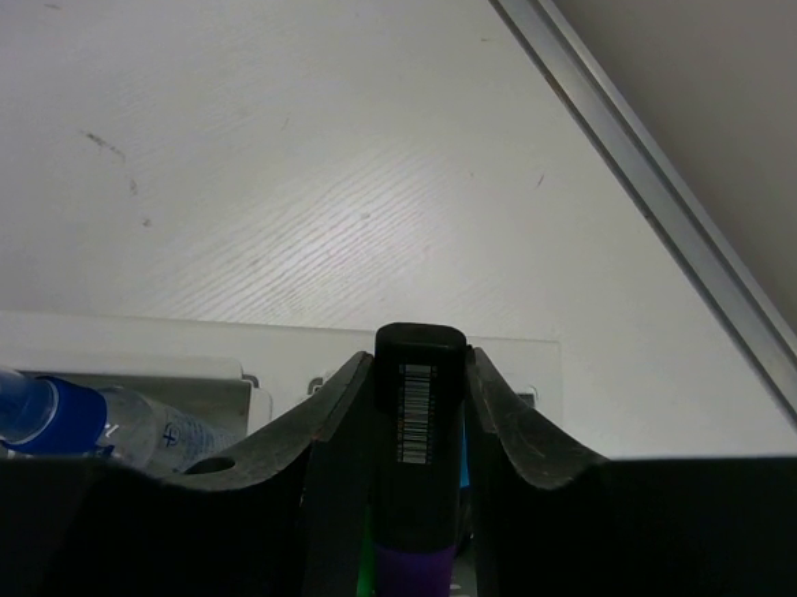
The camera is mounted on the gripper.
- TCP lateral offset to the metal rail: Right by 16.0cm.
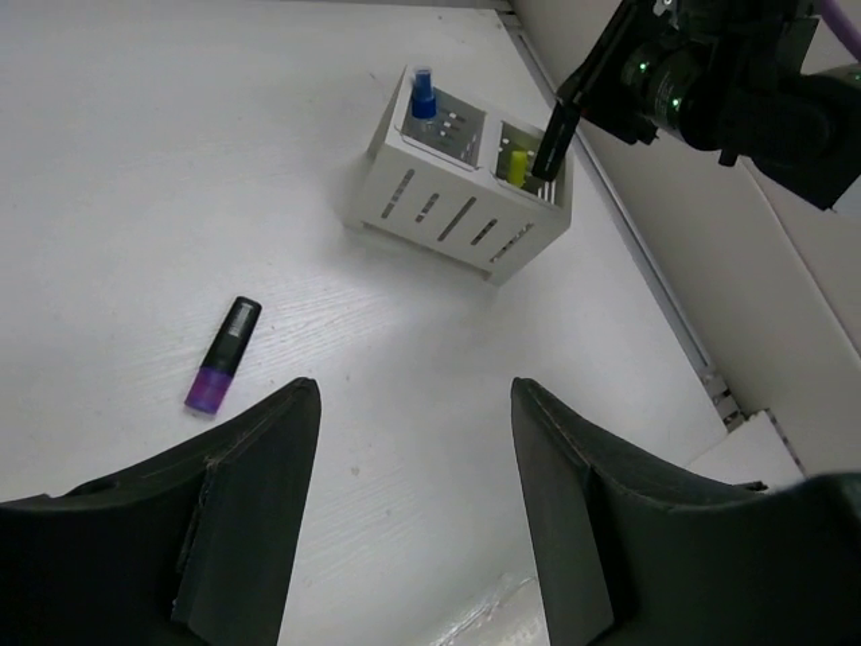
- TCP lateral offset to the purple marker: Left by 16.7cm.
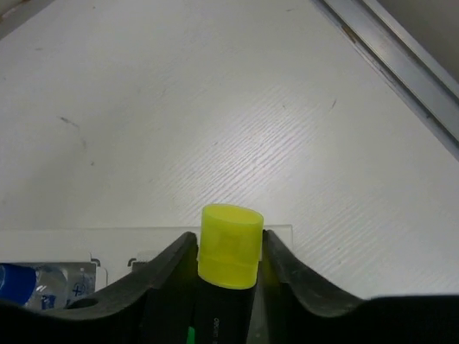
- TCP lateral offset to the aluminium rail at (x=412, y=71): Right by 17.1cm.
